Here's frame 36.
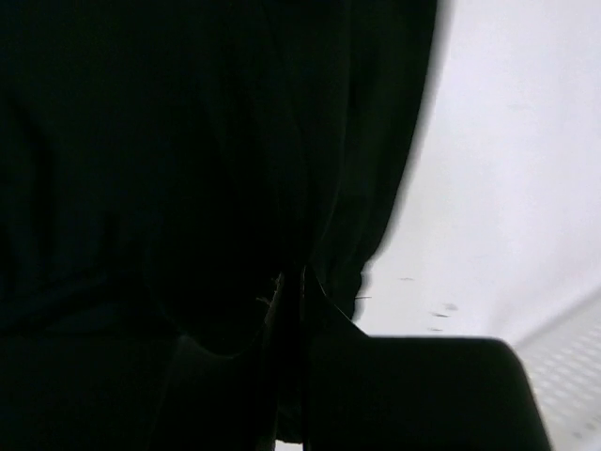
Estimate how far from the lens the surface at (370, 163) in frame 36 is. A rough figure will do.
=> about 201 millimetres
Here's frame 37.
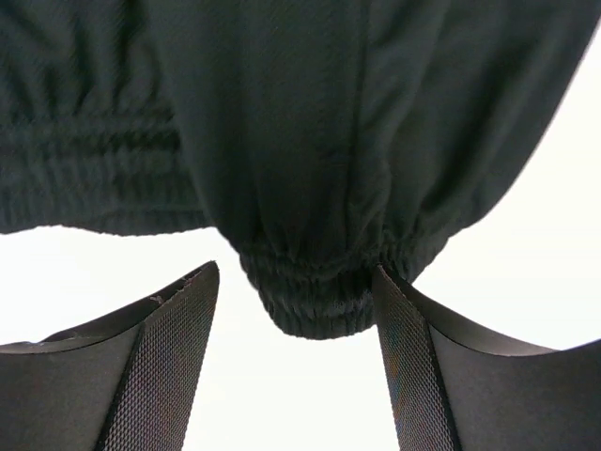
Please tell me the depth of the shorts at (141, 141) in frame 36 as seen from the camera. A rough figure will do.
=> about 158 millimetres
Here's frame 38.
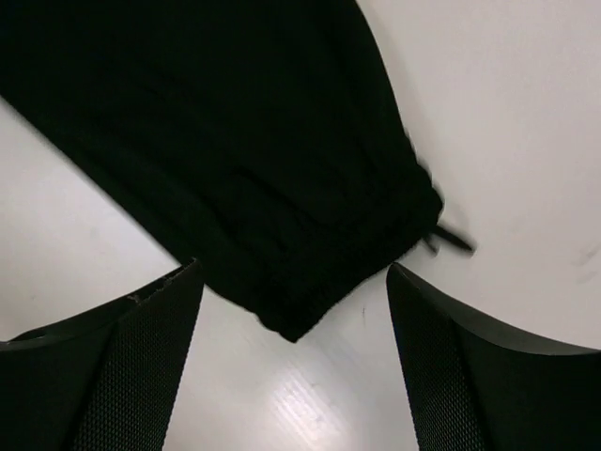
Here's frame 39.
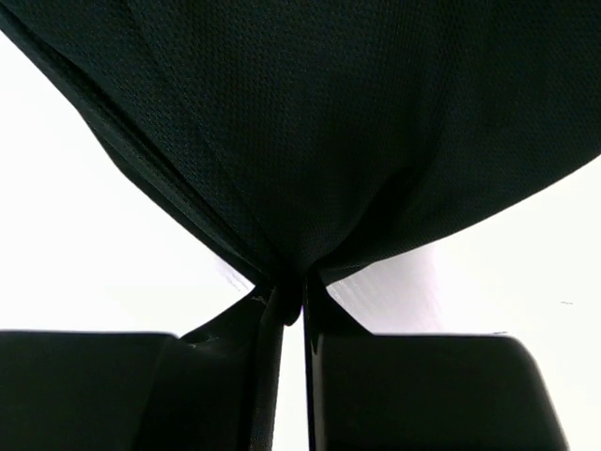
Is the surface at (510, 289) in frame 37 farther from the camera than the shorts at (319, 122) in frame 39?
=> yes
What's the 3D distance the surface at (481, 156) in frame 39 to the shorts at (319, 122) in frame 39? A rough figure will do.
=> about 60 millimetres
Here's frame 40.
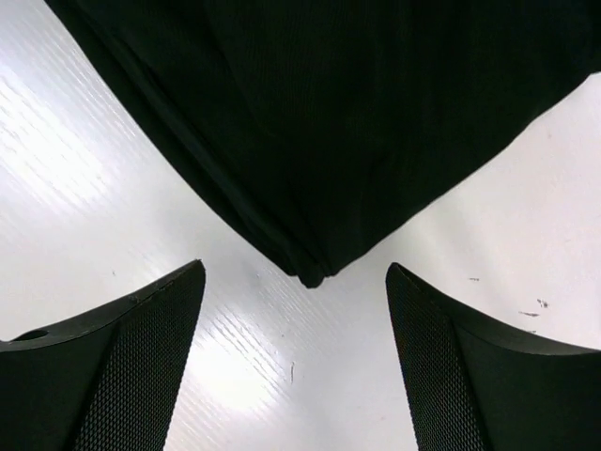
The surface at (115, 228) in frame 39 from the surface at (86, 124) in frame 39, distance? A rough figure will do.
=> about 42 millimetres
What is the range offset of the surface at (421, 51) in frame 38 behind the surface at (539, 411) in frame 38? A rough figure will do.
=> about 233 millimetres
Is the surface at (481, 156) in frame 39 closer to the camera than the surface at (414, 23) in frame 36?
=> yes
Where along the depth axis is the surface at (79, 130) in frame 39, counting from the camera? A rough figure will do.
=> about 134 millimetres
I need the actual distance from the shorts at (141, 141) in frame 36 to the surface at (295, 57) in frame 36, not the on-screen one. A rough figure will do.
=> about 76 millimetres
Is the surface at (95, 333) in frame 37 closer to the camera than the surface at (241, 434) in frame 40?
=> yes
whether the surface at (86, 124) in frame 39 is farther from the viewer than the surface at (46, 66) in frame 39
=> yes
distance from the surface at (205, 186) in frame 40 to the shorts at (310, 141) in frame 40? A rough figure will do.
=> about 60 millimetres
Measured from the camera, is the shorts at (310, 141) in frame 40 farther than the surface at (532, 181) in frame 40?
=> no
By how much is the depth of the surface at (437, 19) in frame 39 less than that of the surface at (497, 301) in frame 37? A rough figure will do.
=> 156 millimetres
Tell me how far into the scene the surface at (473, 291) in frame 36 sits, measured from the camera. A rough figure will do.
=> about 296 millimetres
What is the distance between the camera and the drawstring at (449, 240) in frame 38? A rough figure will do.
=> about 296 millimetres
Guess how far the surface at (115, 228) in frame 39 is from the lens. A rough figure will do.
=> about 150 millimetres
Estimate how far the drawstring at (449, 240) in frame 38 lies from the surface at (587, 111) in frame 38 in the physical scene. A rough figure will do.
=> about 152 millimetres
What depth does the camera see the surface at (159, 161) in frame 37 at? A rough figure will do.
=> about 159 millimetres
